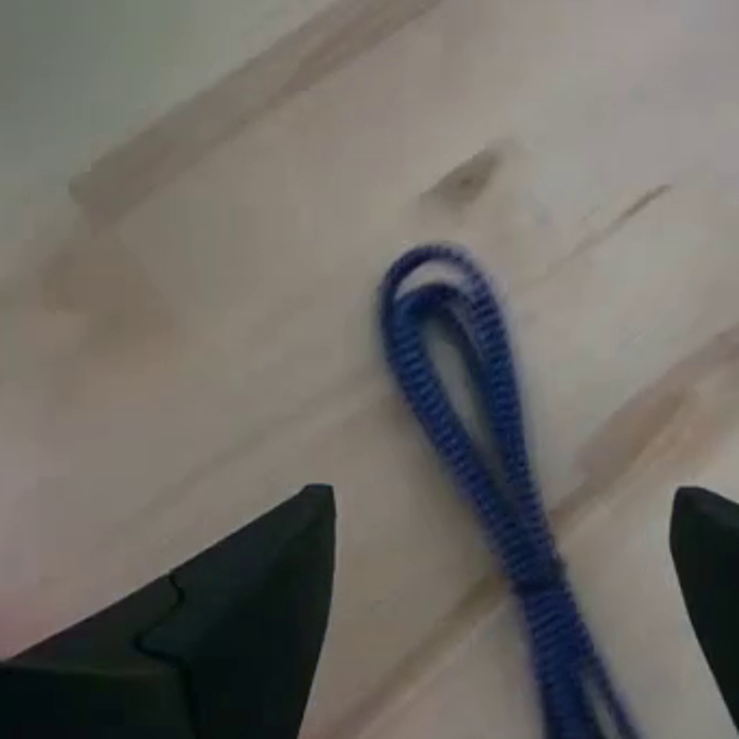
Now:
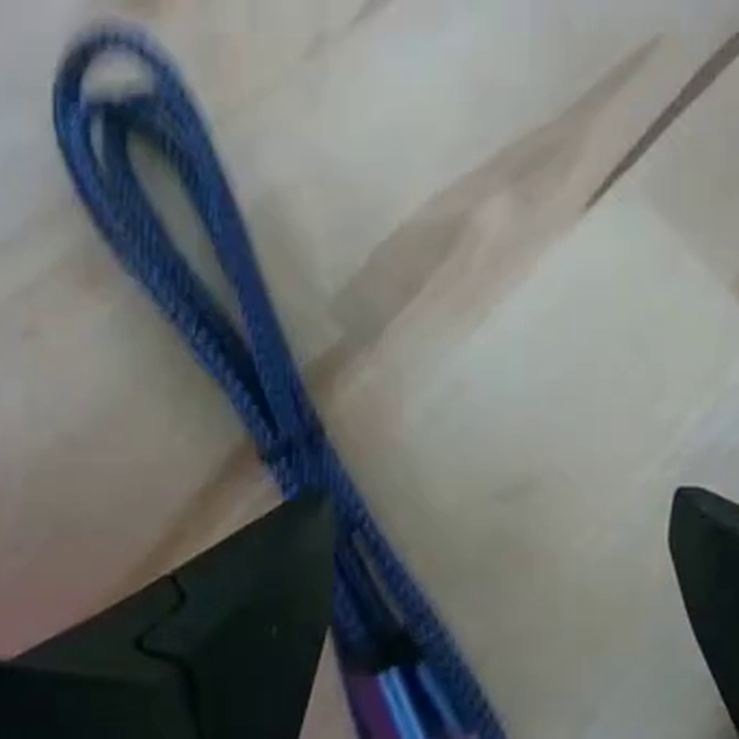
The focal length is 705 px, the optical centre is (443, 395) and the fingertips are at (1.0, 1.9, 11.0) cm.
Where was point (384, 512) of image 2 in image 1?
[606, 644]
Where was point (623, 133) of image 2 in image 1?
out of view
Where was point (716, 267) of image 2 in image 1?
out of view
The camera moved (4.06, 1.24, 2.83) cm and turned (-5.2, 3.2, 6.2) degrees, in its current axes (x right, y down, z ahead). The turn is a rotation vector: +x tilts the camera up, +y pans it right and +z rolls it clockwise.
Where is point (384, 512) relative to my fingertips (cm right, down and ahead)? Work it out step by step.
Same point in image 1: (606, 644)
Lens distortion: small
Without the rotation = (606, 644) rotated by (5.2, -3.2, -6.2) degrees = (583, 556)
Parallax in x = 583 - 384 = 199 px
Pixels from centre = 583 - 443 = 140 px
Depth = (focal length · move right - pixels from centre · move ahead) / parallax = (705 · 4.06 - 140 · 2.83) / 199 = (2862.3 - 396.2) / 199 = 2466.1 / 199 = 12.4 cm
Right of the camera = (x - centre x) · depth / focal length = (384 - 443) · 12.4 / 705 = -1.0 cm
Down from the camera = (y - centre y) · depth / focal length = (512 - 395) · 12.4 / 705 = 2.1 cm
From the fingertips = (right, down, depth) - fingertips = (-1.0, 2.1, 12.4) - (1.0, 1.9, 11.0) = (-2.0, 0.2, 1.4) cm
Would the fingertips close on that exact spot? maybe
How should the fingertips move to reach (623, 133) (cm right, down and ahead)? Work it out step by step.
Same point in image 1: out of view, so can't triangulate
Depth ≈ 14.0 cm
Right of the camera = (x - centre x) · depth / focal length = (623 - 443) · 14.0 / 705 = 3.6 cm
Down from the camera = (y - centre y) · depth / focal length = (133 - 395) · 14.0 / 705 = -5.2 cm
From the fingertips = (right, down, depth) - fingertips = (3.6, -5.2, 14.0) - (1.0, 1.9, 11.0) = (2.6, -7.1, 3.0) cm
Would the fingertips close on that exact spot? no
